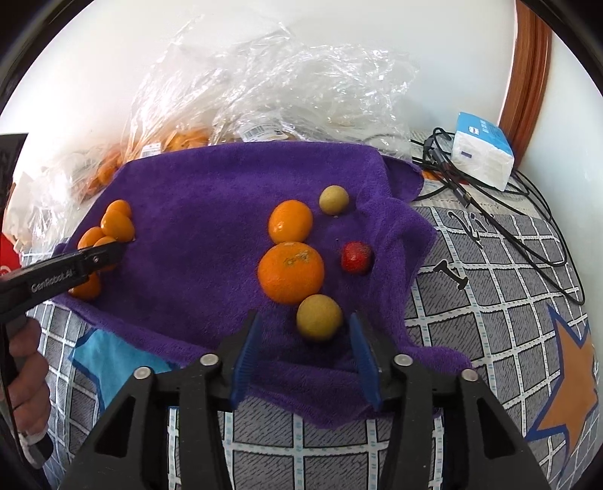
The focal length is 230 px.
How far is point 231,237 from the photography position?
0.618ft

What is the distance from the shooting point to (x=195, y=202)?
8.60 inches

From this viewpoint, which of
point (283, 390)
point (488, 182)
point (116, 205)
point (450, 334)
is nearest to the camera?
point (283, 390)

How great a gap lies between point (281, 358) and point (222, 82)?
1.148 feet

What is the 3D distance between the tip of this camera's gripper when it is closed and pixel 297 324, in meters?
0.007

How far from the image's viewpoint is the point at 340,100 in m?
0.255

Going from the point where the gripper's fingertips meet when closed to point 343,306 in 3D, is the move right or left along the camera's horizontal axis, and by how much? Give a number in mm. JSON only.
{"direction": "right", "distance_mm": 23}

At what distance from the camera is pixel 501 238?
18.1 cm

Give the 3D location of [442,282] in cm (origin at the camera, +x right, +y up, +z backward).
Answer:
(10.2, -1.9, -15.1)

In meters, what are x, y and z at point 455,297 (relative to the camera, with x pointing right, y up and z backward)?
(0.108, -0.029, -0.141)

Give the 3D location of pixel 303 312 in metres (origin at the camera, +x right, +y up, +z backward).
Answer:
(-0.001, -0.031, -0.127)

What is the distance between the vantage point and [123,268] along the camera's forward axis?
0.571ft

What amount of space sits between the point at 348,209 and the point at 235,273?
0.107 m

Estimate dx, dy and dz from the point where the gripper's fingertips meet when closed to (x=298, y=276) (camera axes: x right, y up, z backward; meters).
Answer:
(-0.005, 0.025, -0.003)

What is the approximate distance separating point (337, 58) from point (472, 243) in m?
0.250

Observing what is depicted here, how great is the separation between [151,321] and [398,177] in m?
0.256

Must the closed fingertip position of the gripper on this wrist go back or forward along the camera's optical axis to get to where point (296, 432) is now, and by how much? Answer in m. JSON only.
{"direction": "back", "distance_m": 0.022}

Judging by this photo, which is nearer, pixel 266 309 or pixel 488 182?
pixel 266 309

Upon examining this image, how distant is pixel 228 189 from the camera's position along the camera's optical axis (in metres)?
0.226

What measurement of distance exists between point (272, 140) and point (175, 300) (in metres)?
0.197

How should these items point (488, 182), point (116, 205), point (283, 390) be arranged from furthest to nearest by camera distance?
point (488, 182) → point (116, 205) → point (283, 390)

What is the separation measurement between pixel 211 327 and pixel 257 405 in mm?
60

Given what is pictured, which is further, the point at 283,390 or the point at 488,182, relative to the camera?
the point at 488,182

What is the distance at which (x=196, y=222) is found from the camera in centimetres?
20.2

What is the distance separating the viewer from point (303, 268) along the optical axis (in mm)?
134

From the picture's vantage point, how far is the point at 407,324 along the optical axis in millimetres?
140
